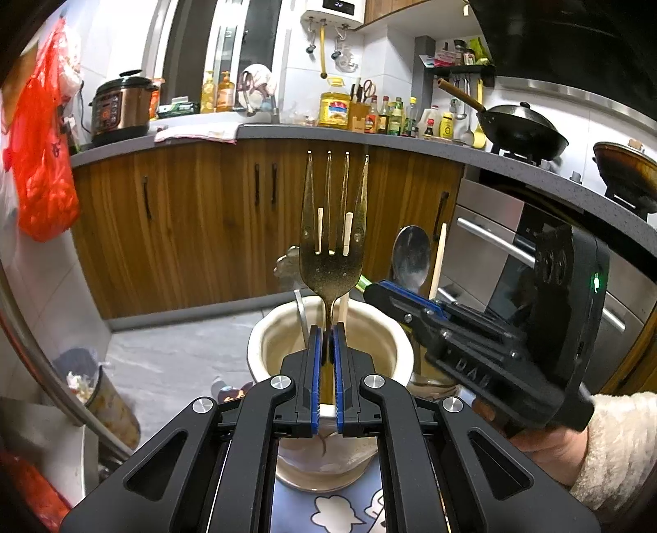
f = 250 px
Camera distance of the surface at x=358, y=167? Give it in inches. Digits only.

38.3

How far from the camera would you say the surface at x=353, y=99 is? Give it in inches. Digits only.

45.7

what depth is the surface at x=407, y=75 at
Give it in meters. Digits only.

1.095

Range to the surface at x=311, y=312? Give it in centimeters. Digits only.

14.8

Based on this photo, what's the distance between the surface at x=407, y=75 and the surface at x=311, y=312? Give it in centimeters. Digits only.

157.5

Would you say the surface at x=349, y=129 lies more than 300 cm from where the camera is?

No.

